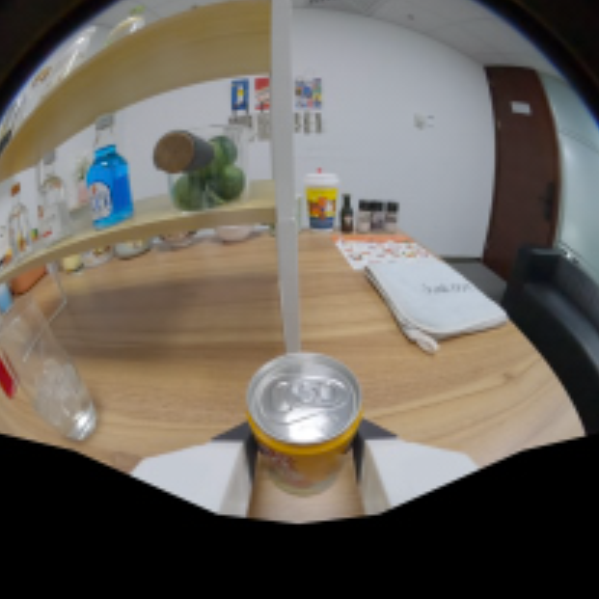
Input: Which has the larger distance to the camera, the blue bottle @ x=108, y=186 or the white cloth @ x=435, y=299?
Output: Probably the white cloth.
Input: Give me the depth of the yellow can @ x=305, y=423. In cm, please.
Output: Close to 9.2cm.
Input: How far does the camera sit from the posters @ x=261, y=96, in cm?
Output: Roughly 140.5cm.
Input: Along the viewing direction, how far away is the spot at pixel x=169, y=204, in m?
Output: The spot at pixel x=169, y=204 sits about 0.197m away.
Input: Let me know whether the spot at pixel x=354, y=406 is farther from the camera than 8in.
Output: no
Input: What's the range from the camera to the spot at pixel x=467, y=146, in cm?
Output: Looks like 167.1cm.
